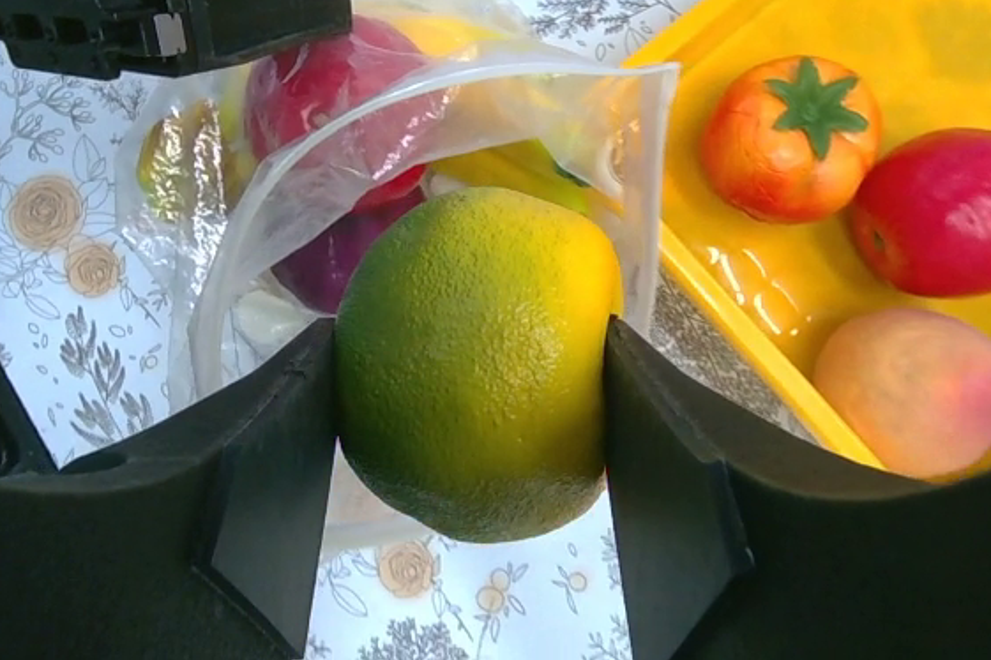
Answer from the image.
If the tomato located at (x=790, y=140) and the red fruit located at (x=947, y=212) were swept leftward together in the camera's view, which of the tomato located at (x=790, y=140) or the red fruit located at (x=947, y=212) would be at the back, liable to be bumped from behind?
the red fruit
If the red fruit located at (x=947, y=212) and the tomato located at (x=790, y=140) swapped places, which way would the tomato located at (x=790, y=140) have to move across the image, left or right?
right
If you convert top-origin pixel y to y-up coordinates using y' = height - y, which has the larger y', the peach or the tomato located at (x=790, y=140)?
the tomato
